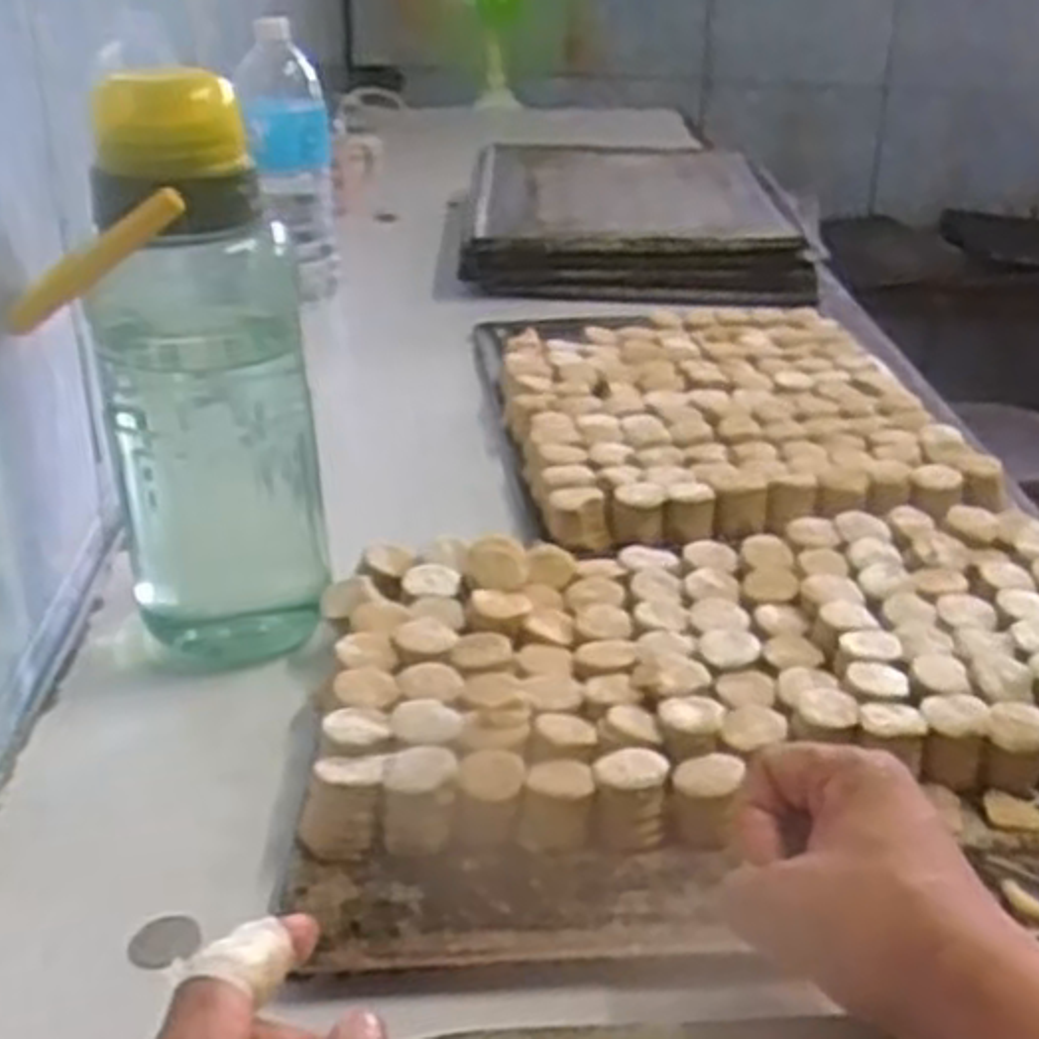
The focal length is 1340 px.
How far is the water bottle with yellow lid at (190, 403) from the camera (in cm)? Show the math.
Edges: (96, 82), (289, 652)
Physical span ≈ 30.6 cm
Span in the image = sqrt((289 - 96)^2 + (652 - 82)^2) = 602 px
Distance = focal length * physical span / span in the image = 1340 * 30.6 / 602 = 68.1 cm
